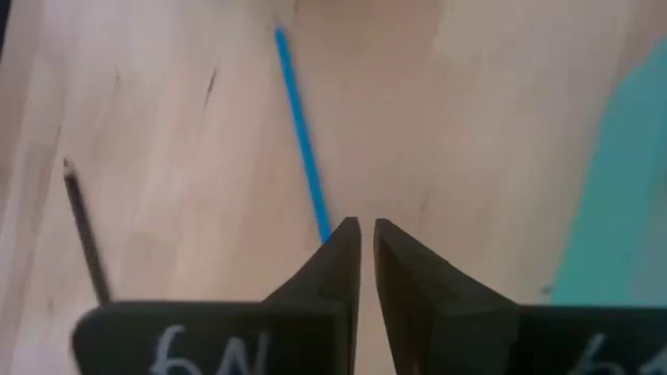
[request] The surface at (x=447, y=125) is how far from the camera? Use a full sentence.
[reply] Along the camera's viewing axis, the surface at (x=447, y=125) is 18.8 centimetres out.
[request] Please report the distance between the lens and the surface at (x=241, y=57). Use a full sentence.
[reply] The surface at (x=241, y=57) sits 22.6 centimetres from the camera.
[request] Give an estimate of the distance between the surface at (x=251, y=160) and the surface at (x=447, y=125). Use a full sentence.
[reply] The surface at (x=251, y=160) and the surface at (x=447, y=125) are 12.4 centimetres apart.
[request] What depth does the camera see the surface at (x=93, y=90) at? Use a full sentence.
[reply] The surface at (x=93, y=90) has a depth from the camera of 26.4 centimetres.
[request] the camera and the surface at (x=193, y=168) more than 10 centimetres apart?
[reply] Yep.
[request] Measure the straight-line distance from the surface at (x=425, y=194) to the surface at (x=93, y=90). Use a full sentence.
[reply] Between the surface at (x=425, y=194) and the surface at (x=93, y=90), the distance is 26.3 centimetres.
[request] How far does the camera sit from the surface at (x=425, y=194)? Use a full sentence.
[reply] The surface at (x=425, y=194) is at a depth of 19.2 centimetres.
